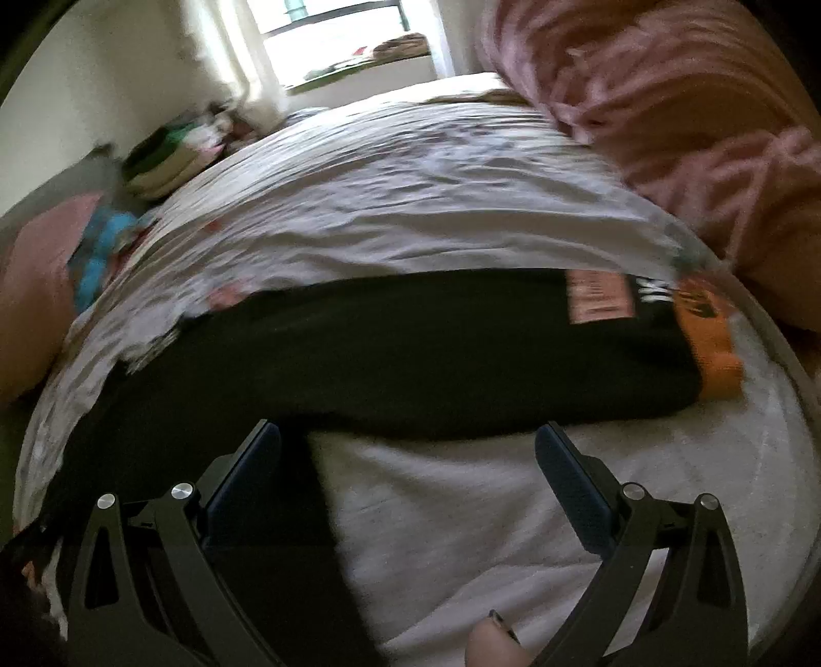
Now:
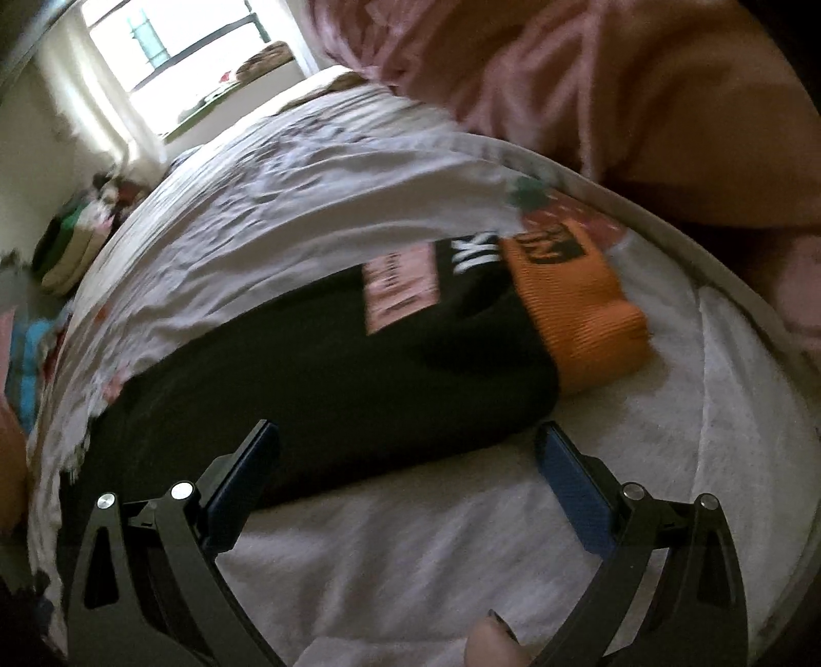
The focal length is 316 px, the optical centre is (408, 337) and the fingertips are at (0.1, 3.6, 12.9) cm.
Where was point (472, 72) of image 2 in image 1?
[657, 153]
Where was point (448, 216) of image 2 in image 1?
[624, 256]
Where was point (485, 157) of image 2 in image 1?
[654, 222]
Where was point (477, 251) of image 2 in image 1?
[659, 291]
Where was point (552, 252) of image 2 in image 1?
[697, 309]
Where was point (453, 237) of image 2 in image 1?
[636, 275]
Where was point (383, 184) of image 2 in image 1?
[575, 213]
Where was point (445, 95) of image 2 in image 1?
[627, 159]
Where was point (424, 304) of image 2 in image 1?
[624, 314]
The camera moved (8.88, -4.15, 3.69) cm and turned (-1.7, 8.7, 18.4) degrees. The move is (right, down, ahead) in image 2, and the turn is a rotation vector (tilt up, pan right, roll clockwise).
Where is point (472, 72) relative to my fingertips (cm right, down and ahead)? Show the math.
Match in image 1: (657, 153)
Lens distortion: too large to triangulate
Depth ≈ 17.4 cm
Right of the camera ≈ 5.0 cm
Down from the camera ≈ -20.3 cm
From the fingertips = (right, down, depth) - fingertips = (5.0, -20.3, 17.4) - (0.1, 3.6, 12.9) = (4.9, -23.9, 4.5) cm
Between the fingers? no
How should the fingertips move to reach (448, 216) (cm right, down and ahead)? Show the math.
Match in image 1: (624, 256)
Lens distortion: too large to triangulate
Depth ≈ 18.7 cm
Right of the camera ≈ 2.5 cm
Down from the camera ≈ -7.6 cm
From the fingertips = (right, down, depth) - fingertips = (2.5, -7.6, 18.7) - (0.1, 3.6, 12.9) = (2.4, -11.2, 5.8) cm
Between the fingers? no
